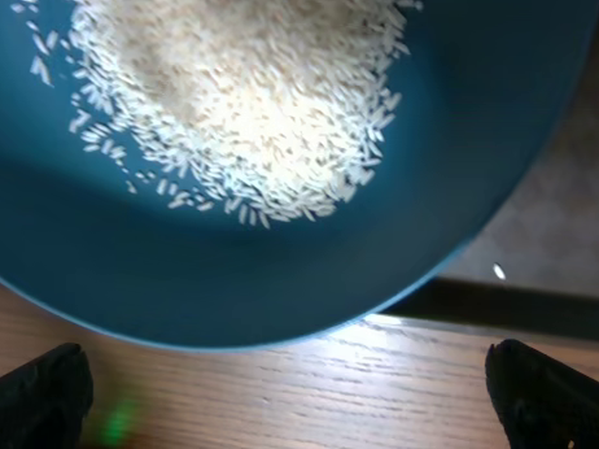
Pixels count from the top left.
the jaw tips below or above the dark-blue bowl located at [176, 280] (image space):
Below
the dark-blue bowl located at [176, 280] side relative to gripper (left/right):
Left
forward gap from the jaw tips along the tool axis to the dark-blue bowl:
0.059 metres
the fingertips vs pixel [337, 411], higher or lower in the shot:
Higher
